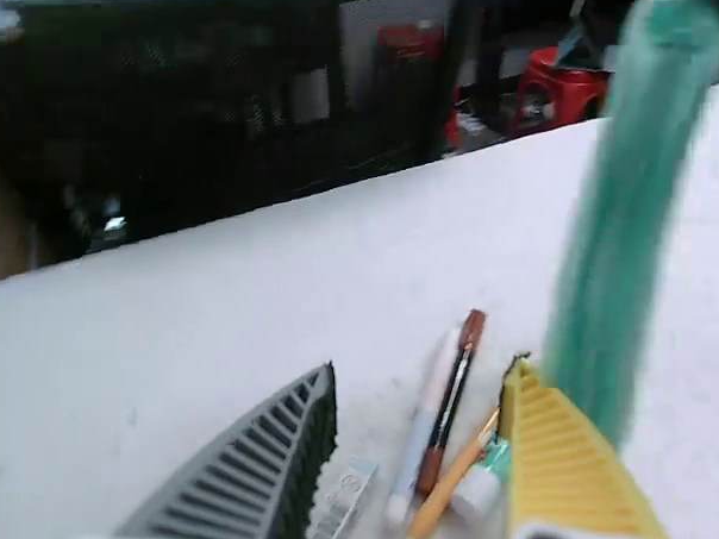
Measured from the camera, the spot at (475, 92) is 85.8 in away.
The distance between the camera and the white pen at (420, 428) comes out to 12.1 in.
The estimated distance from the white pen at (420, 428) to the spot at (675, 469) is 5.4 in.
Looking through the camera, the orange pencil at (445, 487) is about 10.8 in away.
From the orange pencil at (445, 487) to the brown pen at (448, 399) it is 2.5 in.
